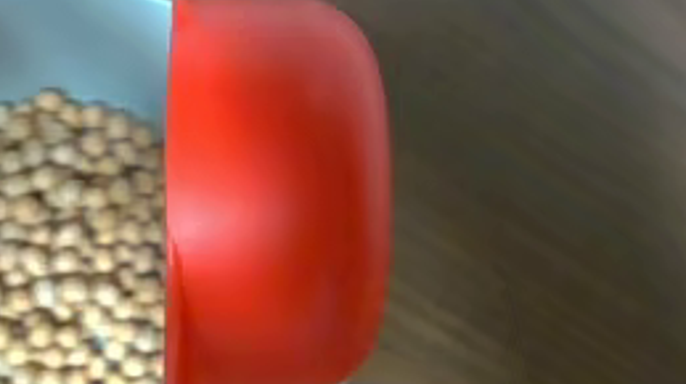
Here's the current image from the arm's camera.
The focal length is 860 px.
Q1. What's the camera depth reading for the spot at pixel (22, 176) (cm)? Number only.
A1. 19.3

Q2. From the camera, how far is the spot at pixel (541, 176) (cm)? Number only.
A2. 31.2

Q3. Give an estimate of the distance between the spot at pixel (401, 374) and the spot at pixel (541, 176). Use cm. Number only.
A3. 8.6

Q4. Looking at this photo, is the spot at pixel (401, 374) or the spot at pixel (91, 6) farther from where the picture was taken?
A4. spot at pixel (401, 374)

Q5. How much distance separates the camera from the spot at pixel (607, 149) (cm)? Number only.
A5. 32.4

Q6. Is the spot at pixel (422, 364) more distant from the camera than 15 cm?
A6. Yep.

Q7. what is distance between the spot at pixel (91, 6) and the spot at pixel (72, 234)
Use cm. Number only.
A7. 5.3

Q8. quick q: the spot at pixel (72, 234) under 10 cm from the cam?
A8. Nope.

